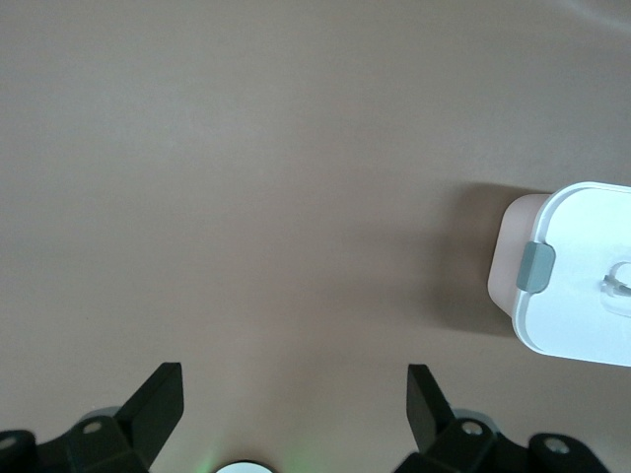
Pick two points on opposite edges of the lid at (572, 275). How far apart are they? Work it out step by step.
True size ≈ 23.4 cm
Endpoints: (572, 185), (572, 358)
Size in the image = 358 − 185 = 173 px
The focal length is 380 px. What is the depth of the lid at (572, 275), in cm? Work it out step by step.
Distance = focal length × true size / size in the image = 380 × 23.4 / 173 = 51.4 cm
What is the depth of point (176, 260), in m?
0.626
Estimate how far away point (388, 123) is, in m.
0.603
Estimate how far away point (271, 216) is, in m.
0.620
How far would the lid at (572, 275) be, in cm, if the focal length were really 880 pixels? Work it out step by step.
Distance = focal length × true size / size in the image = 880 × 23.4 / 173 = 119.0 cm
